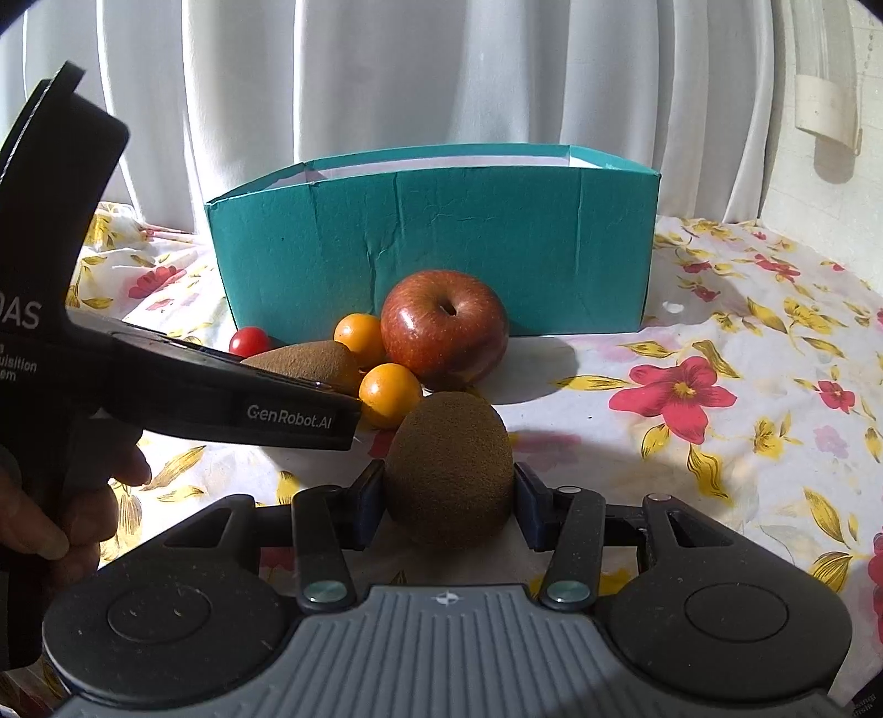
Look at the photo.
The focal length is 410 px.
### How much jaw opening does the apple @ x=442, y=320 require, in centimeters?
My estimate is 6.6 cm.

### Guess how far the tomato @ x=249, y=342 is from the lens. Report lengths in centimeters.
24.5 cm, roughly.

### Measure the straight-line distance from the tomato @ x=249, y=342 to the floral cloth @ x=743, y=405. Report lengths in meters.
About 0.306 m.

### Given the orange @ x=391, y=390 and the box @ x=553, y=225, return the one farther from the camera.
The farther one is the box.

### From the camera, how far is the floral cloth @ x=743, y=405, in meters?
Depth: 0.193 m.

